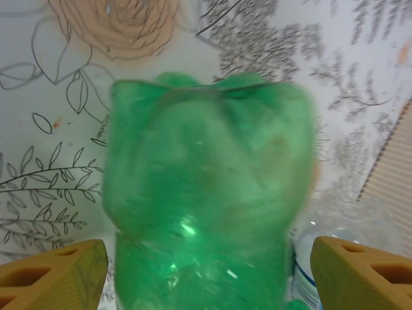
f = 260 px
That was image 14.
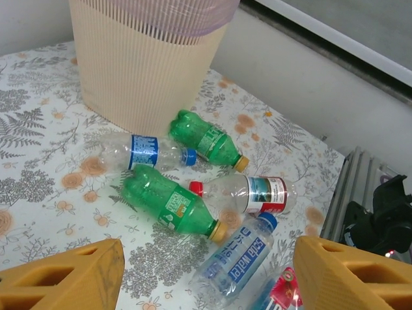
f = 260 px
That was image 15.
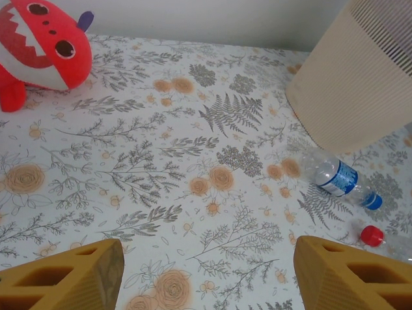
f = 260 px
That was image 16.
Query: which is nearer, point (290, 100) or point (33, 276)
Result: Point (33, 276)
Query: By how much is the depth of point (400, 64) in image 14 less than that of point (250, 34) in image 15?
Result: 0.572 m
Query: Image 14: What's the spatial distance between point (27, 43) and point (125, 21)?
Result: About 0.029 m
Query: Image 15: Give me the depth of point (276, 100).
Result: About 0.835 m
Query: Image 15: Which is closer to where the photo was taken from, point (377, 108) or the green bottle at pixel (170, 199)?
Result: The green bottle at pixel (170, 199)
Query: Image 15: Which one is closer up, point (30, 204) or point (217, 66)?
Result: Point (30, 204)
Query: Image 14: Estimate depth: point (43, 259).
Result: About 0.074 m
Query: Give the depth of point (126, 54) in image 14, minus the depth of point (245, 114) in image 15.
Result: -0.560 m
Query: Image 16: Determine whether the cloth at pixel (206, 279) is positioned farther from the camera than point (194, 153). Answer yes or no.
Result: No
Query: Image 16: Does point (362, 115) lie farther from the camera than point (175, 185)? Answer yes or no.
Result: Yes
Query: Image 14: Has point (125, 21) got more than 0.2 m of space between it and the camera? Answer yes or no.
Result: No
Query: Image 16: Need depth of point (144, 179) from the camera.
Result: About 0.358 m
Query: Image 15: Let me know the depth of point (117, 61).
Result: About 0.384 m
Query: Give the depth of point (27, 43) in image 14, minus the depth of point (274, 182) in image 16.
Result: -0.368 m
